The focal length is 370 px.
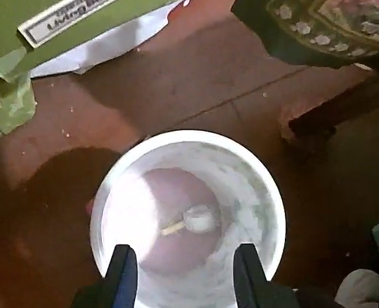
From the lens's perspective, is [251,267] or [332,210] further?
[332,210]

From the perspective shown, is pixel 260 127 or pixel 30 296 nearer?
pixel 30 296

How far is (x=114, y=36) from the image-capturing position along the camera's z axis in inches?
18.92

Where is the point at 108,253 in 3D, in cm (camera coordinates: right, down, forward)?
(-7.4, 9.2, 32.3)

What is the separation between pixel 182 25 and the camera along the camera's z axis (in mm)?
562

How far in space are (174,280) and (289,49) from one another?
1.013ft

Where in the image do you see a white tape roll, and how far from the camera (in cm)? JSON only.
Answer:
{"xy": [200, 221], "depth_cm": 47.5}

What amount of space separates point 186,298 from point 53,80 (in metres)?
0.363

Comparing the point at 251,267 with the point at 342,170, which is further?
the point at 342,170

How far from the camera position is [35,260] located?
47.2cm

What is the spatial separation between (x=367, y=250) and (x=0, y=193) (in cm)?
60.3

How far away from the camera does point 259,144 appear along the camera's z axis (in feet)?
1.833

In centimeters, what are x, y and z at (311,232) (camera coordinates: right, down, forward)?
(19.8, 12.6, 55.5)

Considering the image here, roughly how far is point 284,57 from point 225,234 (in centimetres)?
26.1

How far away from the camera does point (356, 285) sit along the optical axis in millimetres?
515

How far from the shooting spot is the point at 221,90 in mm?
559

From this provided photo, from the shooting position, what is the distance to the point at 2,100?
392mm

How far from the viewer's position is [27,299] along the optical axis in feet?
1.511
